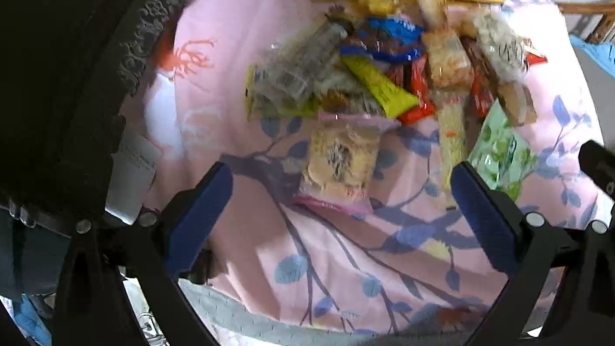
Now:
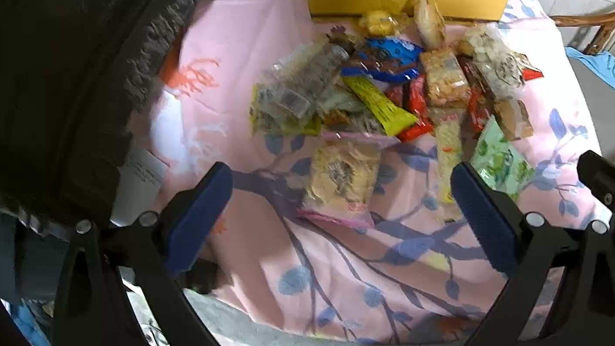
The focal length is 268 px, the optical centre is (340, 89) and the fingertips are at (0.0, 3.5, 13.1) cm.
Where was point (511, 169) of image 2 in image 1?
[514, 155]
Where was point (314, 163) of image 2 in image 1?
[311, 146]
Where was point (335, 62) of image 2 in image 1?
[334, 41]
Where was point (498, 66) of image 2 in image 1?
[502, 48]
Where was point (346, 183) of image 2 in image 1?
[344, 168]
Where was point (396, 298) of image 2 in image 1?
[396, 288]
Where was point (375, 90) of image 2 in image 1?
[374, 71]
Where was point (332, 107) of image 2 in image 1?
[330, 88]
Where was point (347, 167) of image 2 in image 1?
[346, 151]
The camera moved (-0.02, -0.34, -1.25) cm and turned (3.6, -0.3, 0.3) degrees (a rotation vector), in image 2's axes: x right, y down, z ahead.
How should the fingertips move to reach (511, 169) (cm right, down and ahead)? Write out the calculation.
Match in image 1: (514, 155)
Lens distortion: too large to triangulate
Estimated depth ≈ 24.9 cm
Right of the camera ≈ 19.4 cm
Down from the camera ≈ 9.1 cm
Offset = (right, down, depth) - fingertips = (19.4, 9.1, 24.9) - (0.0, 3.5, 13.1) = (19.4, 5.6, 11.8) cm
Between the fingers? no
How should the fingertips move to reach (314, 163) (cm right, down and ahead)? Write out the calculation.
Match in image 1: (311, 146)
Lens distortion: small
Corrected for the turn = (311, 146) rotated by (-3.6, 0.3, -0.3) degrees = (312, 164)
Shift in x = 312 - 314 = -2 px, too small to triangulate
Estimated depth ≈ 27.8 cm
Right of the camera ≈ -2.8 cm
Down from the camera ≈ 7.9 cm
Offset = (right, down, depth) - fingertips = (-2.8, 7.9, 27.8) - (0.0, 3.5, 13.1) = (-2.8, 4.4, 14.7) cm
Between the fingers? no
